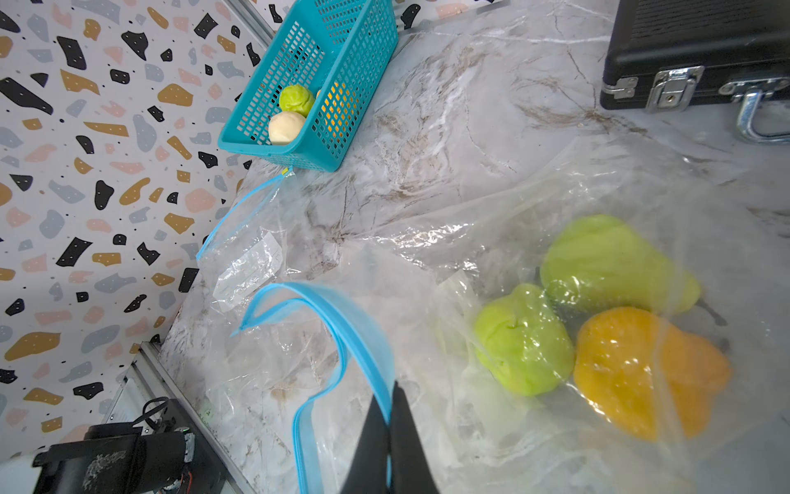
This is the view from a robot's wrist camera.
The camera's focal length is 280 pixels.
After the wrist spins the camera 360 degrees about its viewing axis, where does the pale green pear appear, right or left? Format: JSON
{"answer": "right"}
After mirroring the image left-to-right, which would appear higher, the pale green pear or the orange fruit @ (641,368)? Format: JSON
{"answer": "the pale green pear"}
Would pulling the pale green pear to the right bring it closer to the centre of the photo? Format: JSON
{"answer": "no"}
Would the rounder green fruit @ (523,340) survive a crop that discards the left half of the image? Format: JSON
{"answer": "yes"}
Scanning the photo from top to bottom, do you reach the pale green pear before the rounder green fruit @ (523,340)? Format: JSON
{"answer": "yes"}
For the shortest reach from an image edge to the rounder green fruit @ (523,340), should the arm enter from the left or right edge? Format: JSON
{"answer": "right"}
